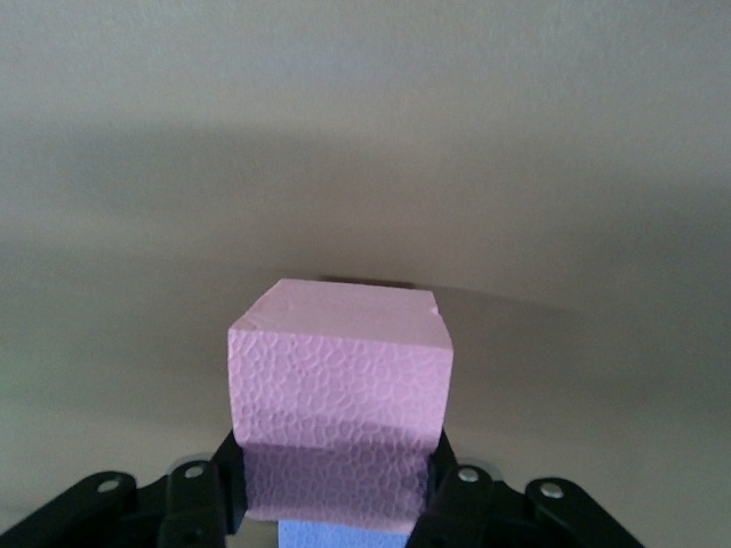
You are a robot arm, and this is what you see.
greater camera distance (the point at (570, 47), the point at (414, 452)): the point at (570, 47)
distant one of the point at (34, 457), the pink block near (340, 394): the point at (34, 457)
less depth (the point at (234, 55) vs the point at (584, 477)): the point at (234, 55)
